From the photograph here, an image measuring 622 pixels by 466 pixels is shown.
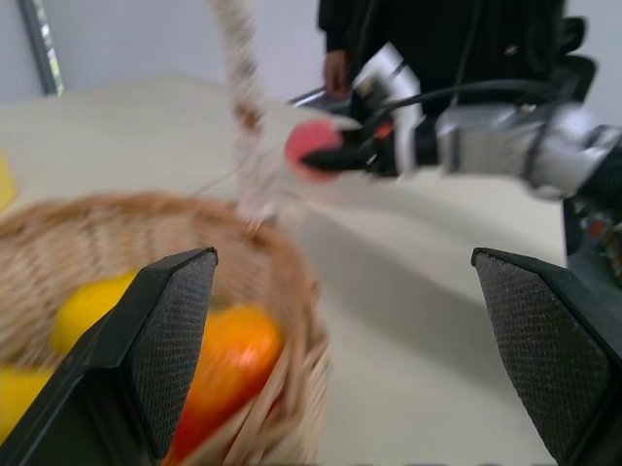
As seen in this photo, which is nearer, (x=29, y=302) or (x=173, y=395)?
(x=173, y=395)

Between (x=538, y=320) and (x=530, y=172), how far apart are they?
0.278m

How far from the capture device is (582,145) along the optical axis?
28.2cm

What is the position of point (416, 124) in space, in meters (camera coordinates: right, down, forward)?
(0.095, -0.100, 0.348)

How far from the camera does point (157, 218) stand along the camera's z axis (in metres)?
0.244

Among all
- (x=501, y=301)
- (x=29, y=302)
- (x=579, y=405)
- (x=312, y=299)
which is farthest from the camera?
(x=29, y=302)

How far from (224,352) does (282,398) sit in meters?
0.035

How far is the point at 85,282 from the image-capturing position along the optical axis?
247 mm

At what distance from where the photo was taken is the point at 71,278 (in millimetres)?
243

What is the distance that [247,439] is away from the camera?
0.375ft

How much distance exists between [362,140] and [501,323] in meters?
0.298

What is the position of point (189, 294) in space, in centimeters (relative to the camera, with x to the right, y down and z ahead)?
(-2.7, 1.3, 8.3)

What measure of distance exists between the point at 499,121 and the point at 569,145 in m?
0.055

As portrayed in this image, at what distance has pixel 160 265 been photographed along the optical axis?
80 mm

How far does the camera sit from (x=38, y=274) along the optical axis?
0.755ft

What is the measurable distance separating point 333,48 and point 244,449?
987 millimetres

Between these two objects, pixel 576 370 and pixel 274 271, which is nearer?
pixel 576 370

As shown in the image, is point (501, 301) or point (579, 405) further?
point (501, 301)

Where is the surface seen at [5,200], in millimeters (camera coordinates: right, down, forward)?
(-298, -33, 367)

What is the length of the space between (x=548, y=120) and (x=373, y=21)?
723 mm

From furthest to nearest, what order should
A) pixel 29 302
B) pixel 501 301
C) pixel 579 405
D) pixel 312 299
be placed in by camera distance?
pixel 29 302 > pixel 312 299 > pixel 501 301 > pixel 579 405

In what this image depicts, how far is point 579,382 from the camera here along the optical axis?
0.063 metres

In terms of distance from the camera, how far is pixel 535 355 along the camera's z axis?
76 mm
